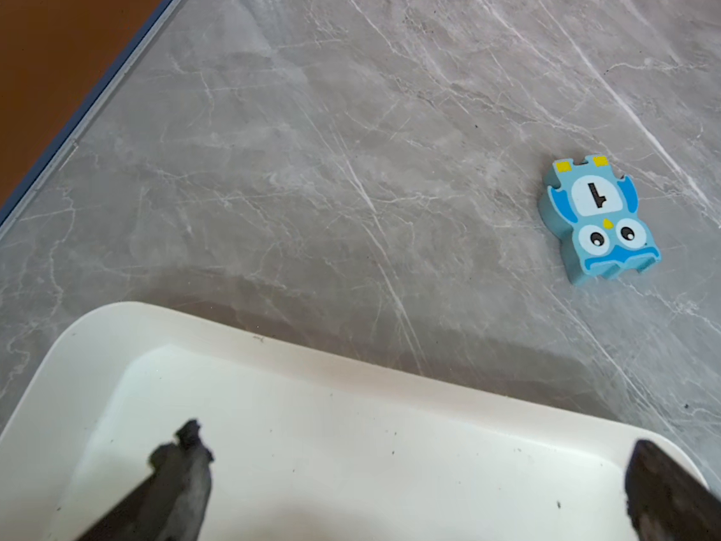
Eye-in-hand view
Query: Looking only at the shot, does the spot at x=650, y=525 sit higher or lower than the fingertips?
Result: lower
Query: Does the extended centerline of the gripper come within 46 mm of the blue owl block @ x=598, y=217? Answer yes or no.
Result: no
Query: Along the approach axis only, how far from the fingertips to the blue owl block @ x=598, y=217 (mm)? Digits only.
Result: 158
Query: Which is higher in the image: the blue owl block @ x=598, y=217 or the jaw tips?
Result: the blue owl block @ x=598, y=217
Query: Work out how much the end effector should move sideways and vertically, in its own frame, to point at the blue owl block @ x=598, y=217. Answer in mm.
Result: 101 right; 20 down
